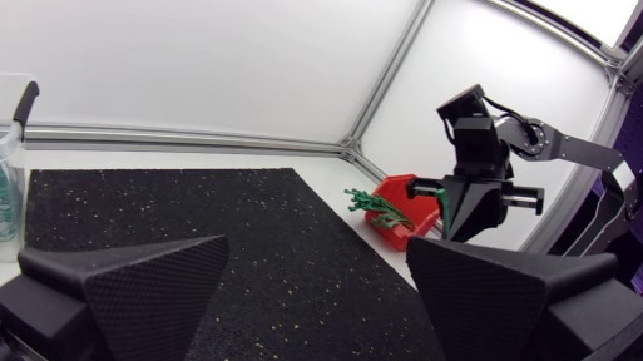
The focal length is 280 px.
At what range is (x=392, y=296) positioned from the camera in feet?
1.569

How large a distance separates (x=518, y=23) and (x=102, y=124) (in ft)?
3.769

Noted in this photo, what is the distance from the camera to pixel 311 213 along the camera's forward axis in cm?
59.3

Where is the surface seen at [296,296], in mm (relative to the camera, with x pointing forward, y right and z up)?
(385, -35, -167)

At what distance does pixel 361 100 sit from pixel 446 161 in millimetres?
362

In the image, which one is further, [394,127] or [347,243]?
[394,127]

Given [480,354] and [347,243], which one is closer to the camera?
[480,354]

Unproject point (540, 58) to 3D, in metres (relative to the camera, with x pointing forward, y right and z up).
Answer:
(0.612, 0.671, 0.359)

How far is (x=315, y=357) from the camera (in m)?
0.306

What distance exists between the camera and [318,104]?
844 mm

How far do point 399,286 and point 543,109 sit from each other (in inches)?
25.95

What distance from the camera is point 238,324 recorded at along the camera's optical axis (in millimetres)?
301

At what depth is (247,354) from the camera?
10.66 inches

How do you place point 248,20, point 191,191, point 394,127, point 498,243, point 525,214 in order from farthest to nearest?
point 394,127, point 498,243, point 525,214, point 248,20, point 191,191

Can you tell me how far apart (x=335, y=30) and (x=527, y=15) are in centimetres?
61.8

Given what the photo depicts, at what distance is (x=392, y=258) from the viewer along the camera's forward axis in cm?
61.5

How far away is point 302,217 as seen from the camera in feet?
1.861

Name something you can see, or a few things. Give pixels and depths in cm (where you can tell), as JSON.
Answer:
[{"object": "red box", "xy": [415, 213], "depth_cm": 78.7}, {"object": "bin", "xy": [4, 138]}, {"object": "mat", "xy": [204, 233]}]
